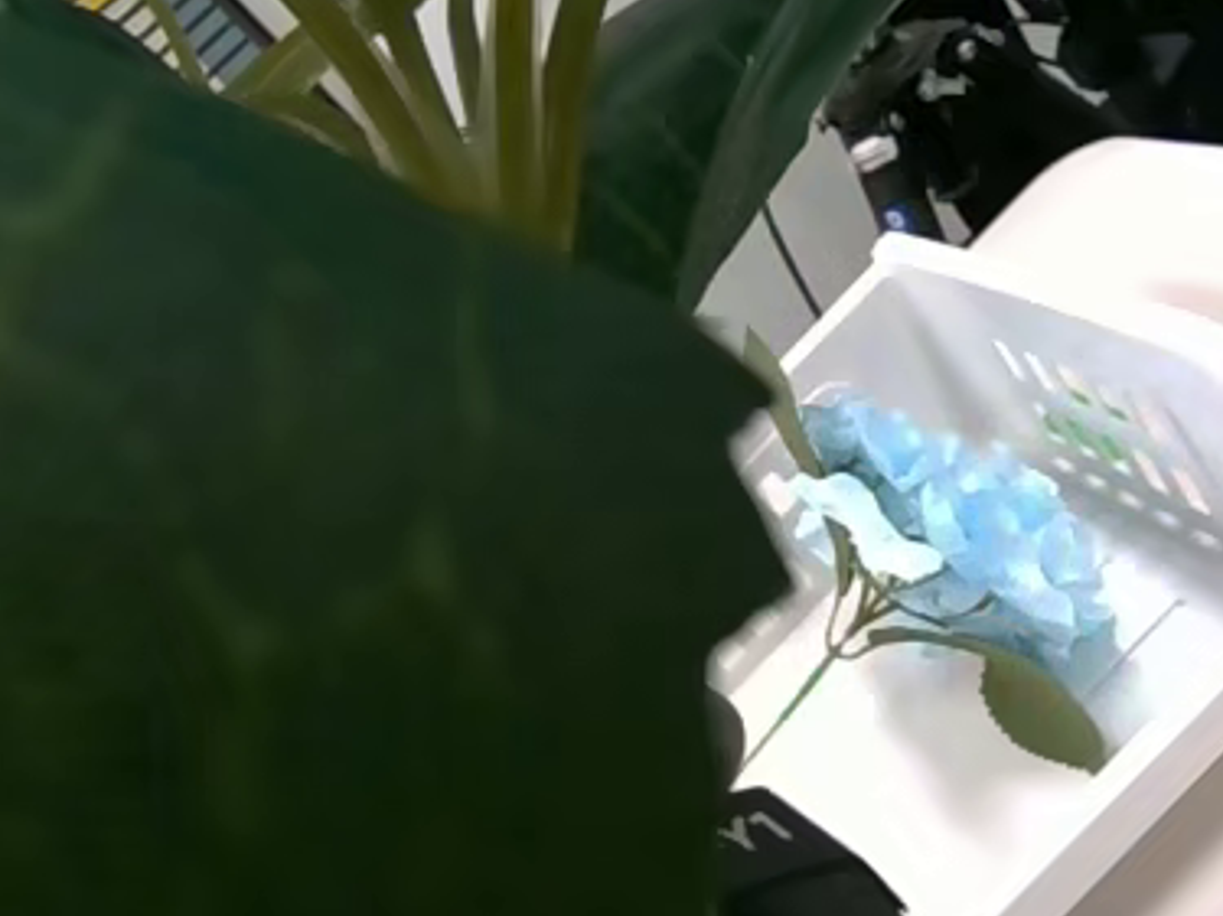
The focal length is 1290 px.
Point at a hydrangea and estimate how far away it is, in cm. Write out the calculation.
Pixel: (960, 536)
Endpoints: (798, 476), (1100, 582)
Size in pixels = sqrt((1100 - 798)^2 + (582 - 476)^2) = 320 px
Real size ≈ 12.0 cm
Distance from the camera = focal length * real size / size in pixels = 1290 * 12.0 / 320 = 48.4 cm
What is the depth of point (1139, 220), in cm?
70.7
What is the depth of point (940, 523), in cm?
46.2
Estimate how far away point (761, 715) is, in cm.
63.6
